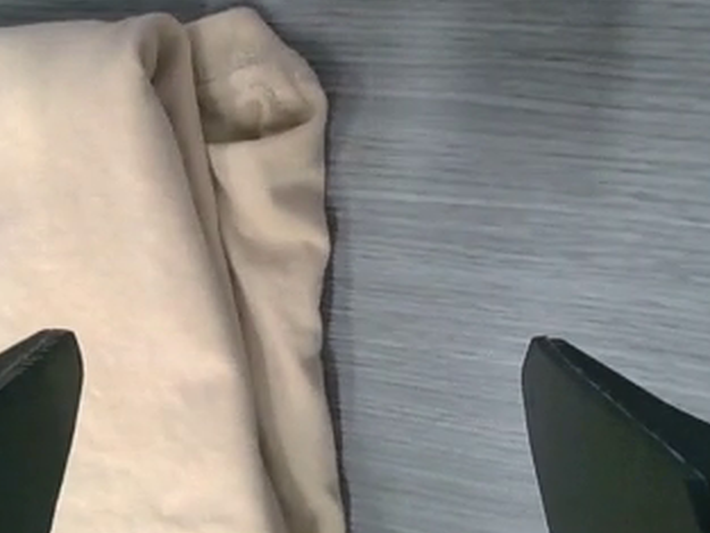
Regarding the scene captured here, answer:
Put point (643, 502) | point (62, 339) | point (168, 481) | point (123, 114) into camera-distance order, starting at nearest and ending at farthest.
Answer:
point (643, 502) → point (62, 339) → point (123, 114) → point (168, 481)

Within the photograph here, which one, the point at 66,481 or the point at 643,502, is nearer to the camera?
the point at 643,502

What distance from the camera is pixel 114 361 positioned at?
0.240 m

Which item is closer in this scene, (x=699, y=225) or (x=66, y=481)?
(x=699, y=225)

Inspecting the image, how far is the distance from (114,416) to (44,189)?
6.8cm

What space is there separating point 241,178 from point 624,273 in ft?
0.320

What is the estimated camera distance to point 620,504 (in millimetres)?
102

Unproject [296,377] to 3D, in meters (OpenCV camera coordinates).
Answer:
(-0.017, 0.031, 0.251)

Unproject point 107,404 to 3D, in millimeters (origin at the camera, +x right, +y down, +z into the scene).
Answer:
(-70, 39, 248)

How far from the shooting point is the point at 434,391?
0.809 feet

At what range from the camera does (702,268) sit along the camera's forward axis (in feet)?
0.694

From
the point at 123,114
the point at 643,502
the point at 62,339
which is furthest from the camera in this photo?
the point at 123,114

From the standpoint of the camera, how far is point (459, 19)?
0.672 ft

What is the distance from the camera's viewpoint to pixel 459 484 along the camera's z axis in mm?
257

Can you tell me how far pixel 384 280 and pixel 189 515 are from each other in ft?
0.297

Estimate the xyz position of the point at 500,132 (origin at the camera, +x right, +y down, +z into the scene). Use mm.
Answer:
(34, -32, 213)

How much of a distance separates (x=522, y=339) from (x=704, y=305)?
0.146ft

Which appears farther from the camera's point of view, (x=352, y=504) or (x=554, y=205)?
(x=352, y=504)

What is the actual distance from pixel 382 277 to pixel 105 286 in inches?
2.88

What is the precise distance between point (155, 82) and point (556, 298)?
11.2 cm

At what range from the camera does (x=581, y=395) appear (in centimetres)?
11.6

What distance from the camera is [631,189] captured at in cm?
20.9

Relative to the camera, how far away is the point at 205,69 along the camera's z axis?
0.224 meters
